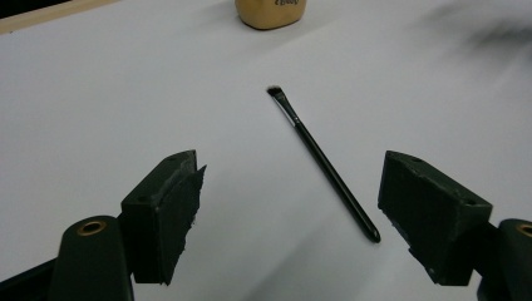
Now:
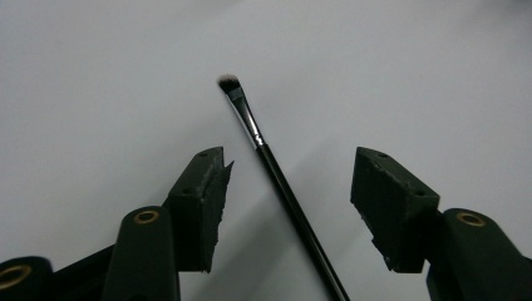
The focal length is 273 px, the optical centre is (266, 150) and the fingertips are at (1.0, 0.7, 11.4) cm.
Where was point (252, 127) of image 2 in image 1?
[292, 113]
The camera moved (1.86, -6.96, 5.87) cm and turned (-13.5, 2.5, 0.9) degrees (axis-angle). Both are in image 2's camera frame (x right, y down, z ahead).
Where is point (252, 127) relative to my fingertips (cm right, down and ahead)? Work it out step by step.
Same point in image 1: (292, 113)
Lens distortion: small
Corrected for the turn = (292, 113) rotated by (13.5, -2.5, -0.9) degrees = (280, 44)
Disparity in y = 44 - 127 = -83 px
Pixels from centre = 44 - 150 = -106 px
Depth = (focal length × move down - pixels from centre × move ahead) / disparity = (273 × (-6.96) - (-106) × 5.87) / (-83) = (-1900.08 - (-622.22)) / (-83) = -1277.86 / (-83) = 15.4 cm
Right of the camera = (x - centre x) × depth / focal length = (252 - 266) × 15.4 / 273 = -0.8 cm
Down from the camera = (y - centre y) × depth / focal length = (127 - 150) × 15.4 / 273 = -1.3 cm
Offset = (right, down, depth) - fingertips = (-0.8, -1.3, 15.4) - (1.0, 0.7, 11.4) = (-1.8, -2.0, 4.0) cm
If I closed now, would that point be between the fingertips? no
